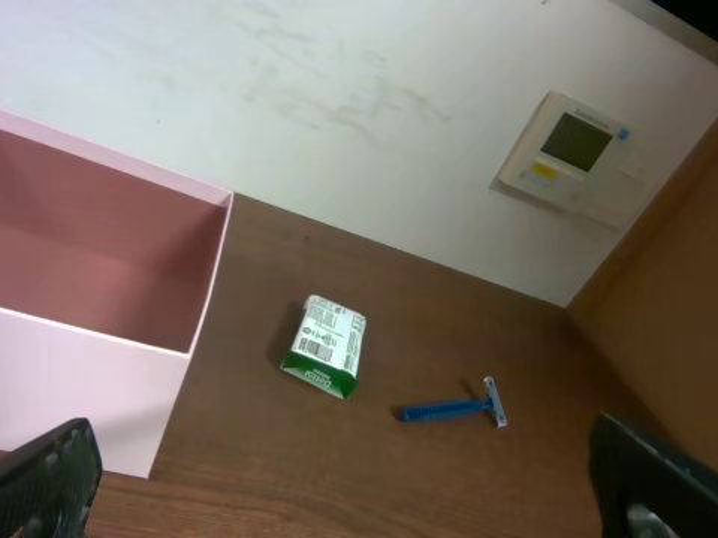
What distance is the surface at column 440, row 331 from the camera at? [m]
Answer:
0.537m
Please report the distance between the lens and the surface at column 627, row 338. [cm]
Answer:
67.4cm
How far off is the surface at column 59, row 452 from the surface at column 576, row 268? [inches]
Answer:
30.1in
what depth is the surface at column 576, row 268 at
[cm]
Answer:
74.6cm
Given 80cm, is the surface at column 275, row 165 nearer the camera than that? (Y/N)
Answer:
Y
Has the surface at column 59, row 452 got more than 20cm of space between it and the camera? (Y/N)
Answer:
N
